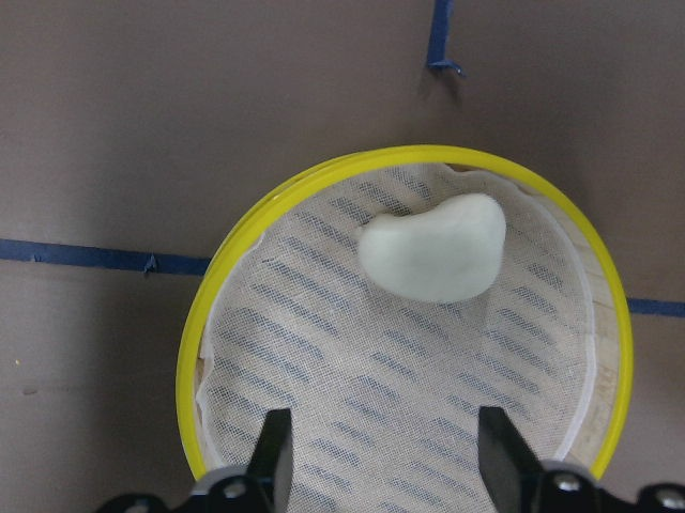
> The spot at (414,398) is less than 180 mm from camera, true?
Nope
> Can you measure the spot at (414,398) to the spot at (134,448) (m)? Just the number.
0.155
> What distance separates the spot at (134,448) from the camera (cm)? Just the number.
27.0
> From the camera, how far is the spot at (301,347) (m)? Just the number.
0.252
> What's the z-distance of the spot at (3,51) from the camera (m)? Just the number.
0.232
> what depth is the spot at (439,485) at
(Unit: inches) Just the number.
10.8
